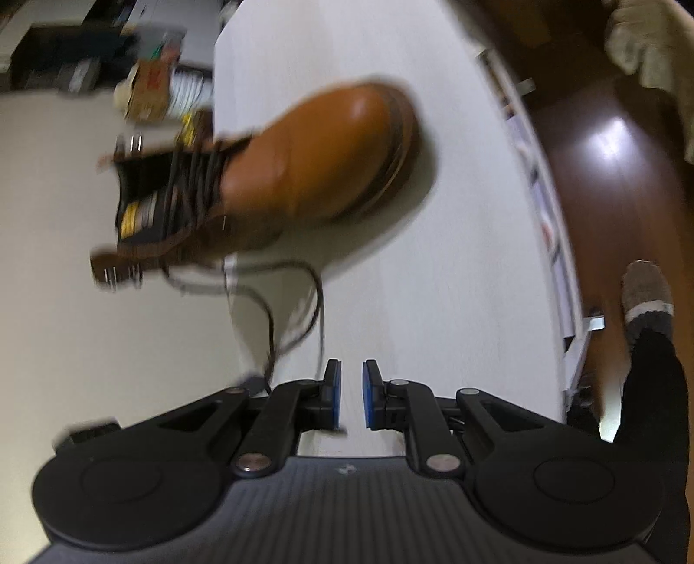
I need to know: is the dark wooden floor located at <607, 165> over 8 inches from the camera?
Yes.
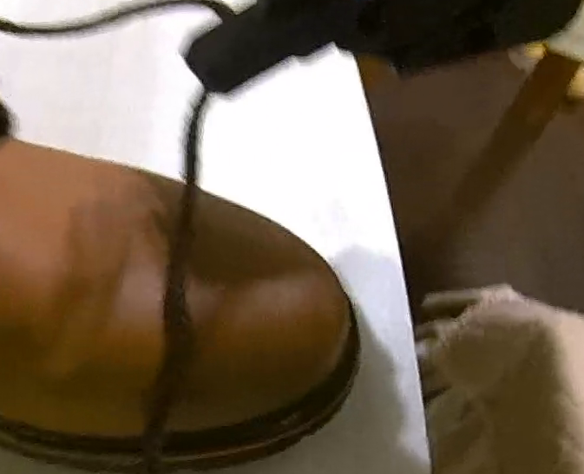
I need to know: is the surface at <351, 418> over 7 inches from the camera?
Yes.
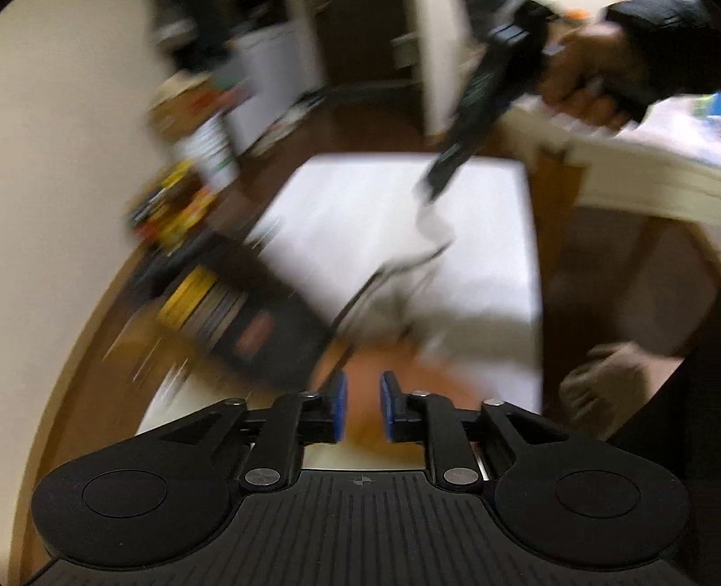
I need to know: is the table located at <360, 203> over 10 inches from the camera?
Yes.
